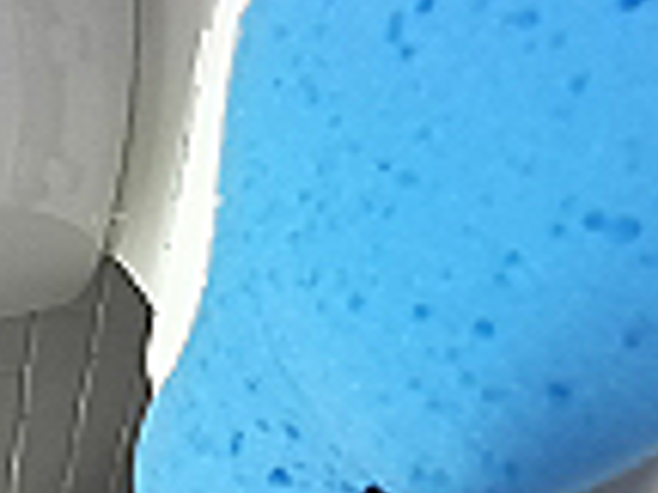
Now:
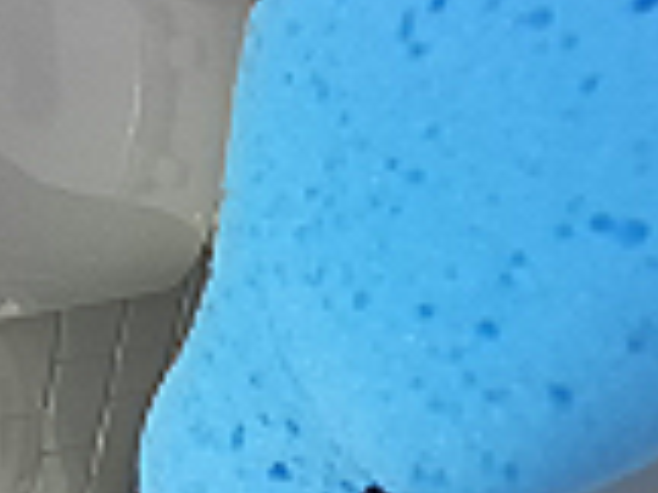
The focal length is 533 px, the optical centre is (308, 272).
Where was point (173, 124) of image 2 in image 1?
[60, 122]
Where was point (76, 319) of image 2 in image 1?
out of view
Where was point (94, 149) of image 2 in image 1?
out of view
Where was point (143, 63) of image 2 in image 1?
[18, 54]
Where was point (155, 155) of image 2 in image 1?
[41, 156]
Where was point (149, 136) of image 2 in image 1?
[32, 136]
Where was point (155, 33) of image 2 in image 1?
[31, 20]
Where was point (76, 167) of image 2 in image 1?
out of view
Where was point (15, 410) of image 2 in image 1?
out of view
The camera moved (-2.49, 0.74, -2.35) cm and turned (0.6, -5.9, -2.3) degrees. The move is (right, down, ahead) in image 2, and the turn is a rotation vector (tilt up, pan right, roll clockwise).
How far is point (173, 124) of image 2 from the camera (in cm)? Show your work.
In image 1: (60, 122)
Lens distortion: small
With the camera's turn undone = (60, 122) rotated by (-0.6, 5.9, 2.3) degrees = (130, 126)
Parallax in x = 130 - 173 = -43 px
Pixels from centre = 130 - 308 = -178 px
Depth = (focal length * move right - pixels from centre * move ahead) / parallax = (533 * (-2.49) - (-178) * (-2.35)) / (-43) = (-1327.17 - 418.3) / (-43) = -1745.47 / (-43) = 40.6 cm
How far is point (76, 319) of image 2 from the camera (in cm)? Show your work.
In image 1: out of view, so can't triangulate
Estimated depth: about 64.8 cm
